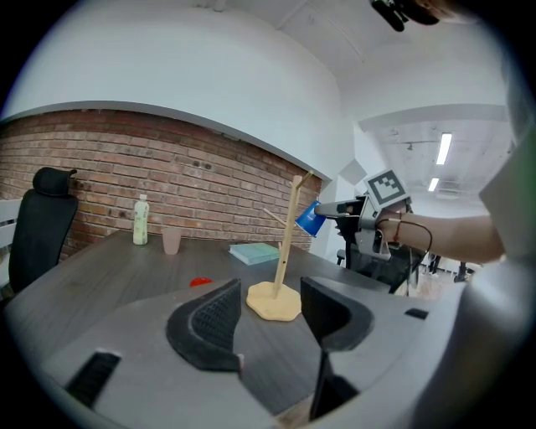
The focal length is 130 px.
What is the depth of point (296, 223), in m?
0.301
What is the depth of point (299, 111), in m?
0.850
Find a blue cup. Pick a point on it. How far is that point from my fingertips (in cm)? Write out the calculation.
Where the fingertips would meet: pixel (278, 272), depth ≈ 11.0 cm
Blue cup: pixel (309, 218), depth ≈ 28.9 cm
Forward = object depth - fingertip depth = 28.9 - 11.0 = 17.9 cm
Right of the fingertips ≈ 8.5 cm
Down from the fingertips ≈ -4.5 cm
Straight-line distance = √(forward² + right² + down²) = √(17.9² + 8.5² + (-4.5)²) = 20.3 cm
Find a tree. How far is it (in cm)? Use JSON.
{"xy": [285, 250], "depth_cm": 30.4}
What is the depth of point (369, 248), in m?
0.189
